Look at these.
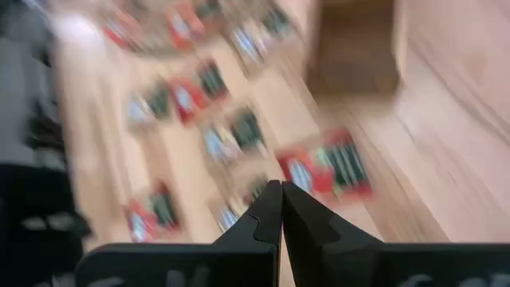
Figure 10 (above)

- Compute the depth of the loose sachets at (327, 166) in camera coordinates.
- 0.248 meters.
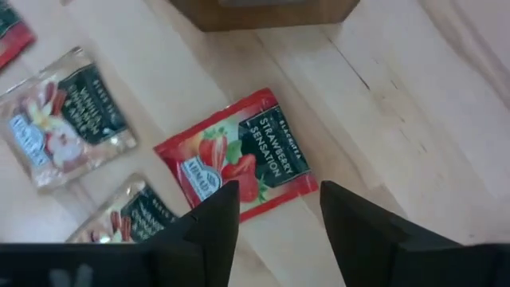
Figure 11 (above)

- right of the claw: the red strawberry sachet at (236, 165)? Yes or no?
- No.
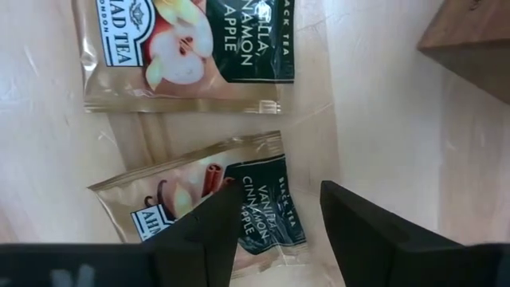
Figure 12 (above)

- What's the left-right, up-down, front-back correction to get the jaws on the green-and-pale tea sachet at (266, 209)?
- 0.006 meters left, 0.006 meters down, 0.006 meters back.
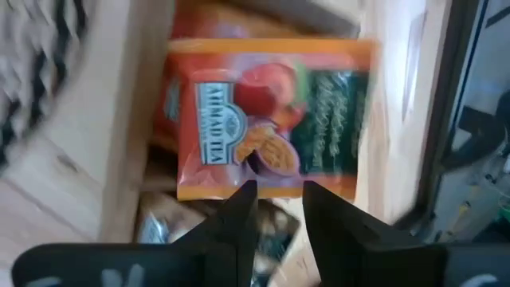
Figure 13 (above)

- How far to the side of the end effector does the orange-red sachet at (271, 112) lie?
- 0.005 meters left.
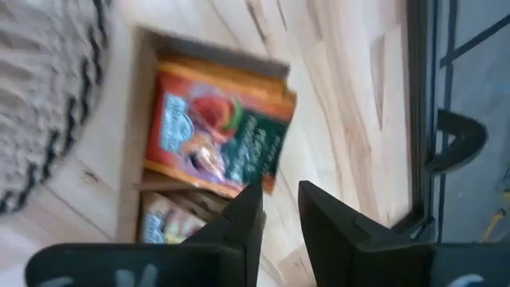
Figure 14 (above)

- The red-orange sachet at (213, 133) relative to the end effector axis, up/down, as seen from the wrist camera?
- 0.013 meters up.
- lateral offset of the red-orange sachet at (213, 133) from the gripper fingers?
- 0.033 meters left.
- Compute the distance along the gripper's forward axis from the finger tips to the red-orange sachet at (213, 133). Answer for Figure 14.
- 0.034 meters.
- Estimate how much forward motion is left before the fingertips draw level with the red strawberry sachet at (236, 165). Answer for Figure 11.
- 0.040 meters.
